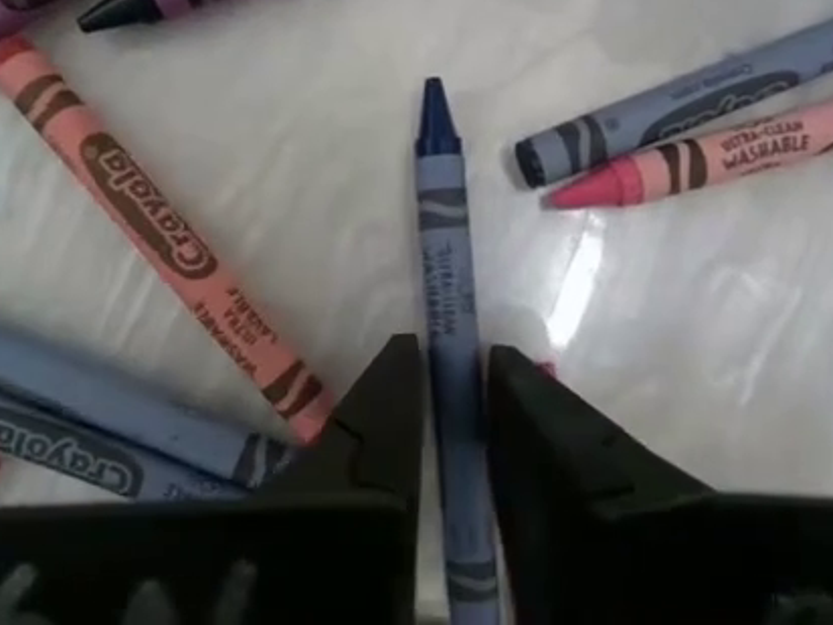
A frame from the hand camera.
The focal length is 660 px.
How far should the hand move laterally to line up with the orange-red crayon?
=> 4.8 cm left
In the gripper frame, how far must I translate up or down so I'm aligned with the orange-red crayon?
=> 2.3 cm up
